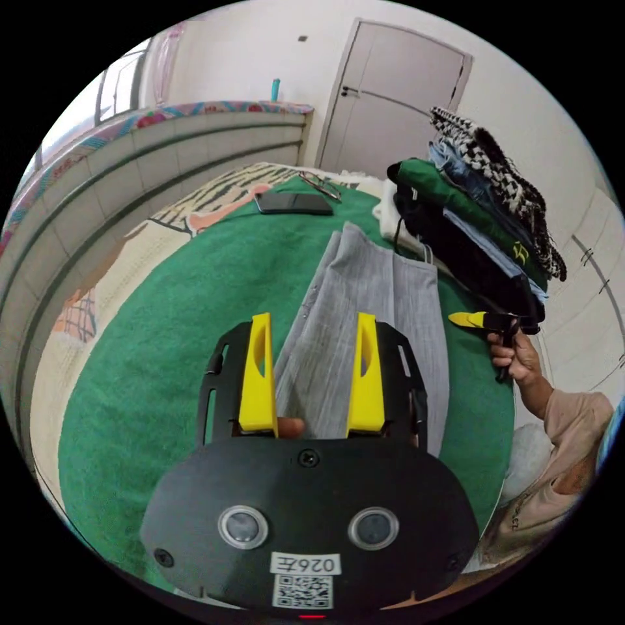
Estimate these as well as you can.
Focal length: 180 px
What distance is pixel (x=297, y=409) from the camera at, in centimeters? Roughly is fine. Don't use digits.
=> Fifteen centimetres.
What distance is pixel (x=159, y=234) from the camera at, in centimeters? Roughly is fine. Don't use digits.
=> Twenty-five centimetres.
What distance is pixel (x=223, y=208) from the camera at, in centimeters? Roughly is fine. Don't use digits.
=> Thirty-one centimetres.
What distance is pixel (x=235, y=394) from the camera at, in centimeters? Roughly is fine. Don't use digits.
=> Seven centimetres.
What distance is pixel (x=380, y=241) from the camera at, in centimeters? Roughly is fine. Don't use digits.
=> Thirty-four centimetres.
What distance is pixel (x=187, y=430) from the camera at, in centimeters? Roughly is fine. Don't use digits.
=> Thirteen centimetres.
